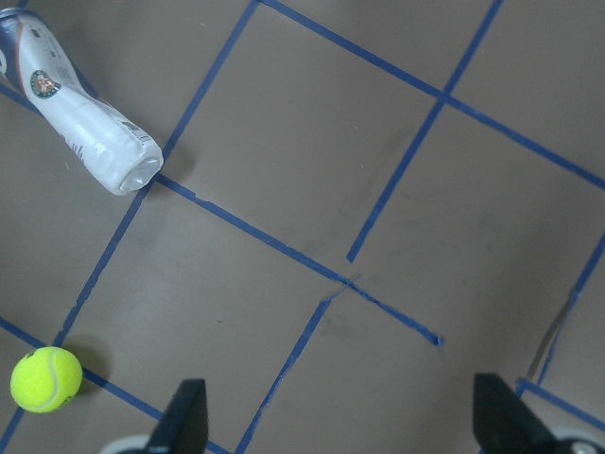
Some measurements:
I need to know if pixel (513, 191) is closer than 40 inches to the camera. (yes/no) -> yes
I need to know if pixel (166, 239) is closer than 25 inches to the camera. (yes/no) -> yes
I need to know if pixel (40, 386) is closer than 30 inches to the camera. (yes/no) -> yes
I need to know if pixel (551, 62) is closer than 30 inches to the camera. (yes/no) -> yes
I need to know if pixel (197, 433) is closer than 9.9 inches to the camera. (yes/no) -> yes
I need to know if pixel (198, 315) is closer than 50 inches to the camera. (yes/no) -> yes
